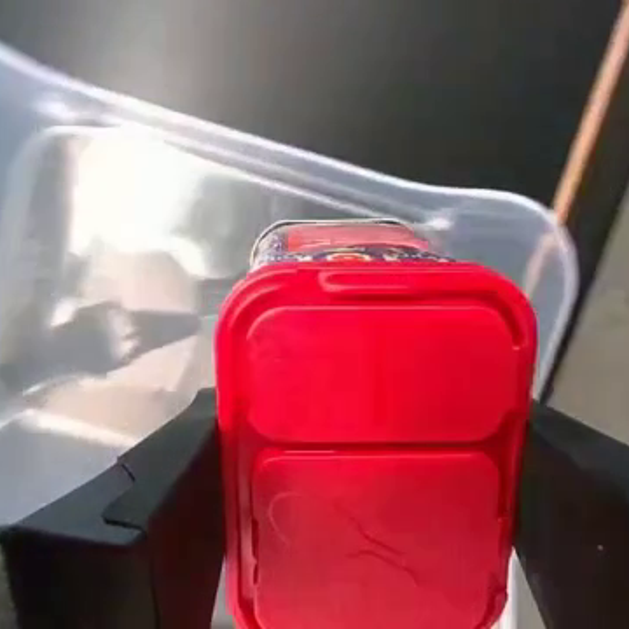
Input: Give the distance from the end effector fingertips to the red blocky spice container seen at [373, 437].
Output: about 2.2cm
